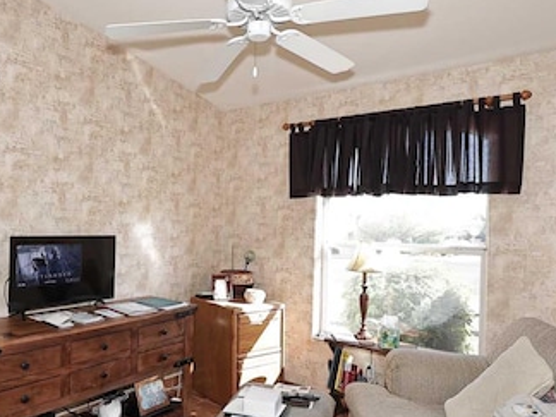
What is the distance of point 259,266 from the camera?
4278 mm

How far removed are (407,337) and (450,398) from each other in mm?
1110

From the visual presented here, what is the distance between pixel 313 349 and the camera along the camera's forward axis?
3.96 metres

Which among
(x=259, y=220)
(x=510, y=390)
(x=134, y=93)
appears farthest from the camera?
(x=259, y=220)

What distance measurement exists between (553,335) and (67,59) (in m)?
3.24

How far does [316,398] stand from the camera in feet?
8.77

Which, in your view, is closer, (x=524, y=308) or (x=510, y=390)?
(x=510, y=390)

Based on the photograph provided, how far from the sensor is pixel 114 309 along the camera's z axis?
2.97 meters

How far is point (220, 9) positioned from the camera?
2.79m

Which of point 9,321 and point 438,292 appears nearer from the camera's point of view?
point 9,321

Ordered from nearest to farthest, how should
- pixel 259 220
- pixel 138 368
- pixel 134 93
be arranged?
pixel 138 368 → pixel 134 93 → pixel 259 220

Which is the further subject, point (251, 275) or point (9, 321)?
point (251, 275)

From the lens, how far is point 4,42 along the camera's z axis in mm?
2672

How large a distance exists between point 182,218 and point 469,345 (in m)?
2.36

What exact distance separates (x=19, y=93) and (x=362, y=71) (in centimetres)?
237

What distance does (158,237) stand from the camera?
3.76 m

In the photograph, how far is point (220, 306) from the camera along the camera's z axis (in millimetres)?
3646

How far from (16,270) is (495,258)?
120 inches

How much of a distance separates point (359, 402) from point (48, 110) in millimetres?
2578

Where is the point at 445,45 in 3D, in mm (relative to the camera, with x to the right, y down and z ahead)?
(1018, -1022, 3199)

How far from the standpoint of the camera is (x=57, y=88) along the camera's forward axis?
297 centimetres

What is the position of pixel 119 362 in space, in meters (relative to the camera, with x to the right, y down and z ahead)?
(-0.99, 0.96, 2.78)

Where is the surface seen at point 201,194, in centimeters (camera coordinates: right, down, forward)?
(-72, -12, 422)
